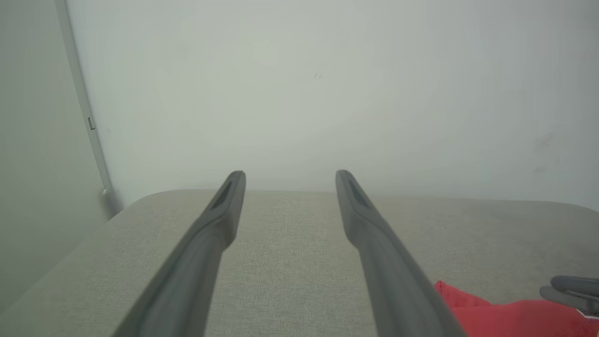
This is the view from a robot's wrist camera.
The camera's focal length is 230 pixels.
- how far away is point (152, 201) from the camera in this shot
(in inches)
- 18.7 in
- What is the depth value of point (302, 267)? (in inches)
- 12.0 in
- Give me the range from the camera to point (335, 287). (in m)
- 0.279 m
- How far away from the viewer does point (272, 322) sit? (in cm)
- 23.7 cm
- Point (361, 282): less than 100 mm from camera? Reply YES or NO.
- NO
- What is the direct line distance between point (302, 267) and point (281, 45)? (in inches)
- 20.6 in
